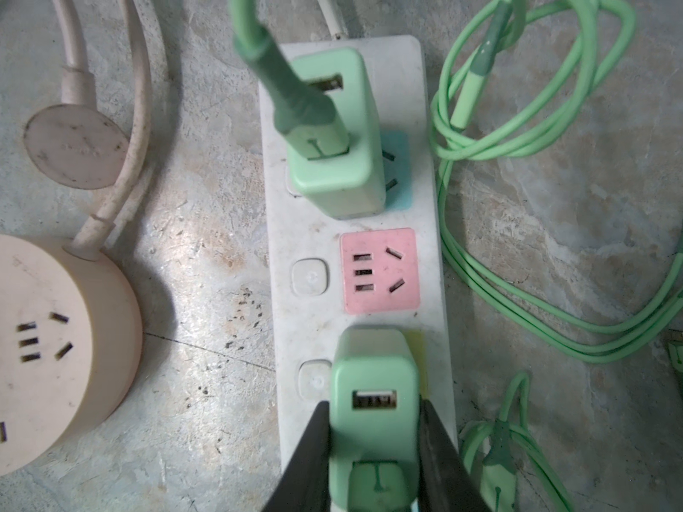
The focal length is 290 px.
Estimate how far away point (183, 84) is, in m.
0.16
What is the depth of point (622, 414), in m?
0.16
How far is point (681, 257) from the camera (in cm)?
15.8
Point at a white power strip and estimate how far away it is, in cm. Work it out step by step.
Pixel: (306, 242)
Endpoints: (269, 257), (439, 243)
Size in the image = √((439 - 269)² + (257 - 243)²) = 171 px
True size ≈ 7.6 cm
Distance from the camera = focal length · true size / size in the image = 290 · 7.6 / 171 = 12.9 cm
